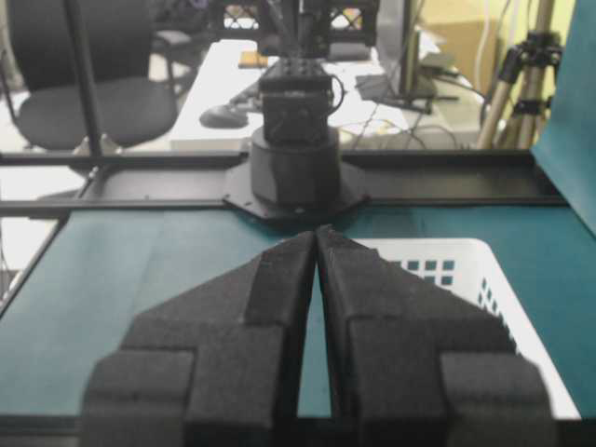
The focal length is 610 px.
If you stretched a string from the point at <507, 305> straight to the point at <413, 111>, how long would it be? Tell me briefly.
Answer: Measured point to point, the point at <507, 305> and the point at <413, 111> are 3.6 feet apart.
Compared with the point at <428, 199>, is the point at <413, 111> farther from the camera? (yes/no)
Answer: Yes.
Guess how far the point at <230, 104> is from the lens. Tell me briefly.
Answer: Relative to the camera, the point at <230, 104> sits at a depth of 4.9 feet.
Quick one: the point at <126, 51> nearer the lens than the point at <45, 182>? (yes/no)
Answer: No.
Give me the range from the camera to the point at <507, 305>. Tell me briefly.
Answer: The estimated depth of the point at <507, 305> from the camera is 1.6 feet.
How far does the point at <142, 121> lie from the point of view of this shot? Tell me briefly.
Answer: The camera is separated from the point at <142, 121> by 5.6 feet.
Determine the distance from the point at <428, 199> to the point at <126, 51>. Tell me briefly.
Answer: Between the point at <428, 199> and the point at <126, 51>, the distance is 4.6 feet.
